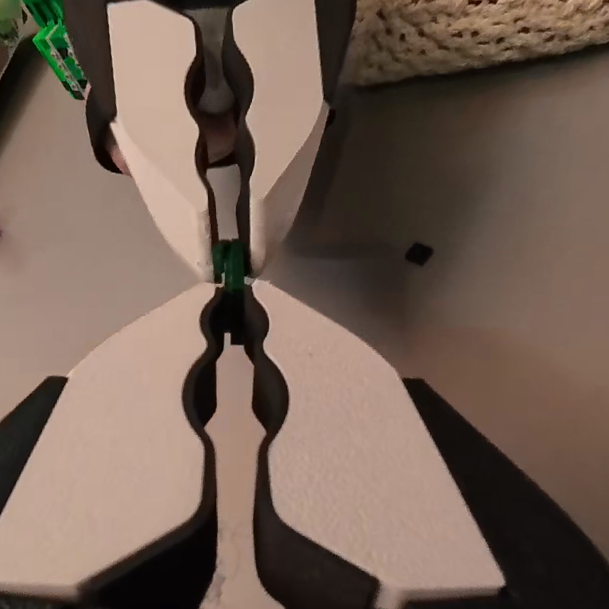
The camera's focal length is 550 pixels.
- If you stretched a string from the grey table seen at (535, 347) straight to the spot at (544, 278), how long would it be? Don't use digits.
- three centimetres
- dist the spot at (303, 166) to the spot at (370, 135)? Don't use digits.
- fourteen centimetres
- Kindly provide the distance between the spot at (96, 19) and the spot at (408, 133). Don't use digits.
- sixteen centimetres
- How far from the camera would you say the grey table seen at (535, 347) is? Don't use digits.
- twenty-one centimetres
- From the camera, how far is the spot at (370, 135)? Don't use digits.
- twenty-nine centimetres
